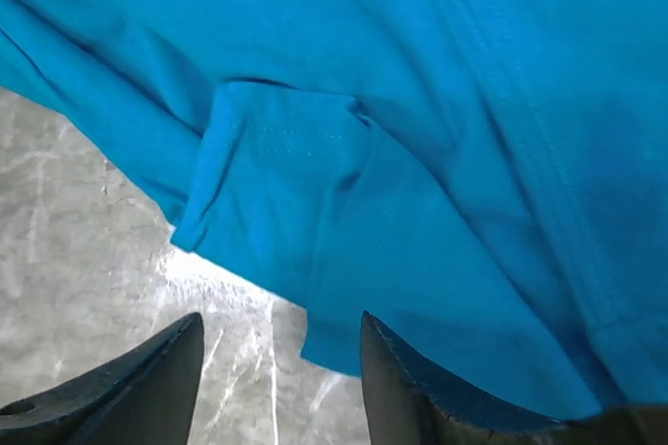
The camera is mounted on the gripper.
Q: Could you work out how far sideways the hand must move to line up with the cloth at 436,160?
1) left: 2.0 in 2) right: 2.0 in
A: 2)
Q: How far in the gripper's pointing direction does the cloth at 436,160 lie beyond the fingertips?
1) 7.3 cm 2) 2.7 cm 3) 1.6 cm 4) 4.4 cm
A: 4)
